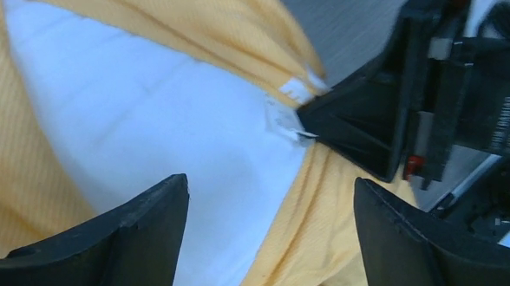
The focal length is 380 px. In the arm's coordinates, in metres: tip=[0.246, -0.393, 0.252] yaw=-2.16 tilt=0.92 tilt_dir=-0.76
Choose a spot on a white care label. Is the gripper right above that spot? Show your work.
White care label: pixel (282, 118)
Spot straight below the gripper: (240, 170)
Gap right in the image ≈ 0.027 m
Gap up in the image ≈ 0.033 m
Image right, in the arm's axes = (cos(yaw), sin(yaw)) = (cos(-2.16), sin(-2.16)) = (-0.556, -0.831)
Image up, in the arm's axes = (-sin(yaw), cos(yaw)) = (0.831, -0.556)
Move = gap right × image right + gap up × image up = 0.027 × (-0.556, -0.831) + 0.033 × (0.831, -0.556) = (0.012, -0.041) m
Target = tip + move = (0.246, -0.393) + (0.012, -0.041) = (0.258, -0.434) m
Length of the move = √(0.012² + (-0.041)²) = 0.043 m
Lined up (within 0.02 m)? 0.043 ≥ 0.02, so no
